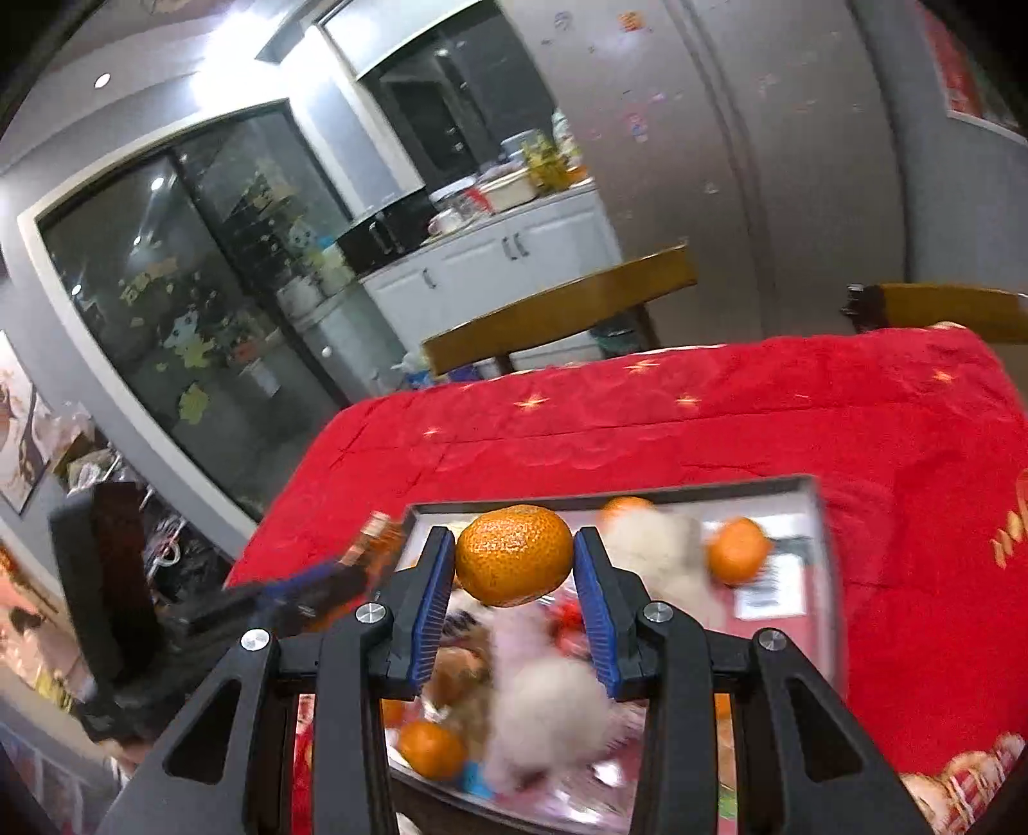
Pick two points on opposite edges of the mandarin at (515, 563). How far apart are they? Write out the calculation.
Real size: about 2.9 cm
Endpoints: (502, 508), (525, 601)
Size in the image = sqrt((525 - 502)^2 + (601 - 508)^2) = 96 px
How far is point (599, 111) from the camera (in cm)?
72.0
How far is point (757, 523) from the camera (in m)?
0.213
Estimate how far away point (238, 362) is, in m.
1.420
